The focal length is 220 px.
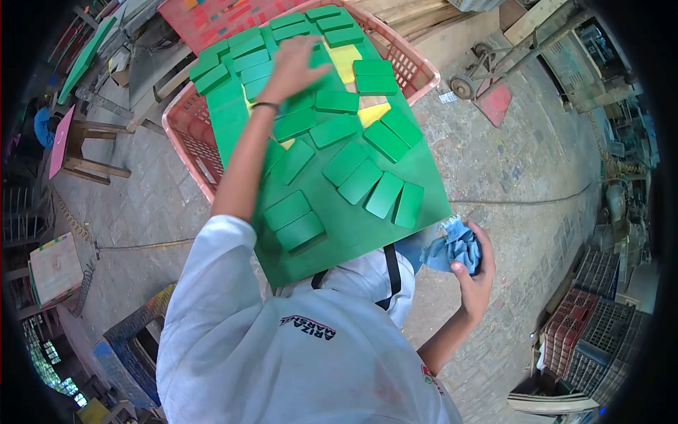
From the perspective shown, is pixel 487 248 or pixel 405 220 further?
pixel 405 220

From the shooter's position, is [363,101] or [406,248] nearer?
[363,101]

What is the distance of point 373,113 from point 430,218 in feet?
0.777

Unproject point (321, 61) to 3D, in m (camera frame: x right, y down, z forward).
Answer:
(-0.028, -0.336, 0.380)

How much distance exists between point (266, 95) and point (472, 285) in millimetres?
407

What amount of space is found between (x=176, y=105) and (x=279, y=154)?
0.345 meters

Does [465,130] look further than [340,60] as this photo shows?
Yes

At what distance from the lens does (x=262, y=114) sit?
27.9 centimetres

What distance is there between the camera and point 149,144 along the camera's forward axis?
74.5 centimetres

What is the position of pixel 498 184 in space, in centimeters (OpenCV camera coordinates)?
(76.2, -15.5, 79.1)

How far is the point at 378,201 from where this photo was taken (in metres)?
0.392

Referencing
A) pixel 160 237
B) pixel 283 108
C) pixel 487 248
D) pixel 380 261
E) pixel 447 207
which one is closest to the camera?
pixel 487 248

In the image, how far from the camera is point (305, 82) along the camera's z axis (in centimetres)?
28.3

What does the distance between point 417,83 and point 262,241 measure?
0.544 m

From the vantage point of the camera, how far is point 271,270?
16.03 inches

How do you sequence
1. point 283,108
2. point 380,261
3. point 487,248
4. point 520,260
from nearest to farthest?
point 487,248 < point 283,108 < point 380,261 < point 520,260

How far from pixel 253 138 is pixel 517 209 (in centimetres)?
116.5

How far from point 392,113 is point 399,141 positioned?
61 mm

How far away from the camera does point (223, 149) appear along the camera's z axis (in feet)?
1.275

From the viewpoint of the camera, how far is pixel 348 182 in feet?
1.272

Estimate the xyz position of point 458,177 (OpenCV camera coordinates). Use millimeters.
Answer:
(515, -169, 792)

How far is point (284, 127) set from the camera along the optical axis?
0.369 meters

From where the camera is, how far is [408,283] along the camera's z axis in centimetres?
45.2
